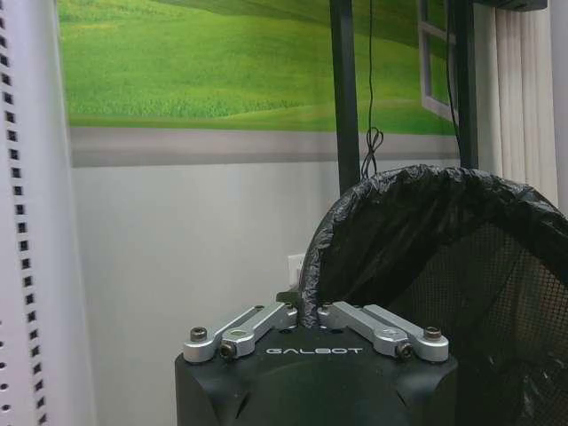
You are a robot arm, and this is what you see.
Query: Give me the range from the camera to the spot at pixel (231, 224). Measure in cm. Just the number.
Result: 89.6
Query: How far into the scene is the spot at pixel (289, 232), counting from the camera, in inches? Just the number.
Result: 38.4
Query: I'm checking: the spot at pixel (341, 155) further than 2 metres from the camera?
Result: no
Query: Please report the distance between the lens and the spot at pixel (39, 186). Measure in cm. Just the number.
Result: 27.4
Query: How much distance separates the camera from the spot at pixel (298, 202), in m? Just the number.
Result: 0.988
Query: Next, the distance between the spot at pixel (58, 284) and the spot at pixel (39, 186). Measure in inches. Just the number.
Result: 3.2
